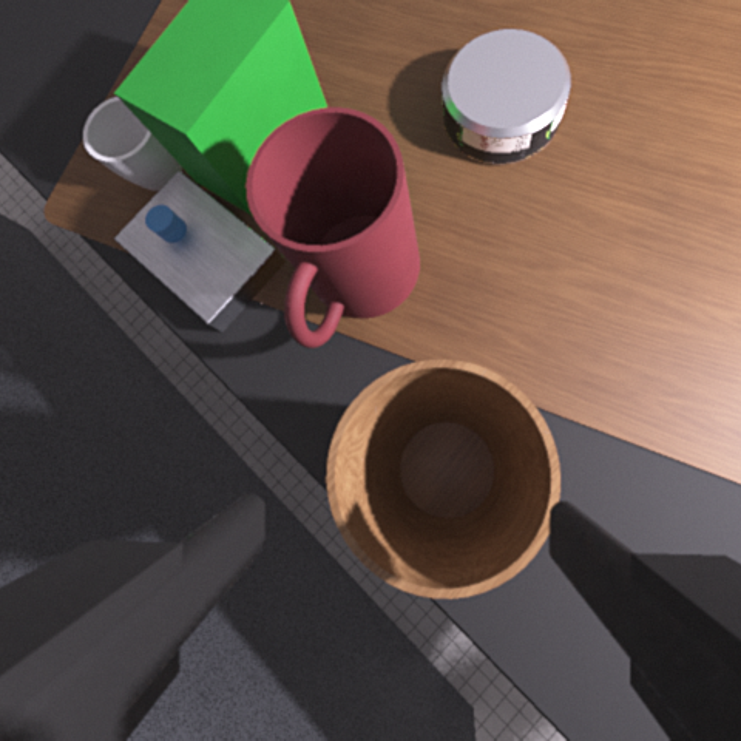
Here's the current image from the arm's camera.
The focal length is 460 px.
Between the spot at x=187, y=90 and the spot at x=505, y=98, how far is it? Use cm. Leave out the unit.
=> 19.6
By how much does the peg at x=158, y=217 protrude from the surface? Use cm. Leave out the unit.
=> 1.7
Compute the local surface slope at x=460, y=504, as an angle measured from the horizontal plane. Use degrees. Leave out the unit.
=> 0
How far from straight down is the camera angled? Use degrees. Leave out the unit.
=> 16
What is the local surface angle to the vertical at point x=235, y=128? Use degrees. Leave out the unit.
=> 0
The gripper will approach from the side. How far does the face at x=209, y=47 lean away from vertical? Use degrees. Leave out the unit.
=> 90
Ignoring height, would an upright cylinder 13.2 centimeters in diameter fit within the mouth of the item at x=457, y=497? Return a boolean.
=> false
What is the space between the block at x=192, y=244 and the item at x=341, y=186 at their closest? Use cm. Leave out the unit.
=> 1.9
